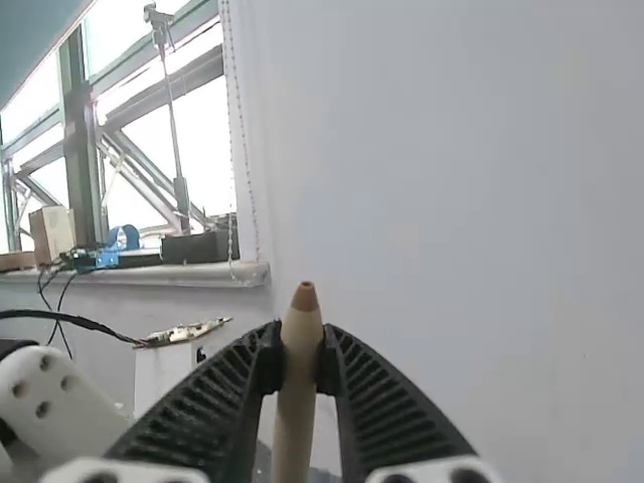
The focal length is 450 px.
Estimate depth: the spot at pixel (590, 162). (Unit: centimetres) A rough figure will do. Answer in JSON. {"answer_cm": 37}
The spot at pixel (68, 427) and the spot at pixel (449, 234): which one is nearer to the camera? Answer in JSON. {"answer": "spot at pixel (68, 427)"}
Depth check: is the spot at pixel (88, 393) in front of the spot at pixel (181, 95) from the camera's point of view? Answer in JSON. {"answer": true}
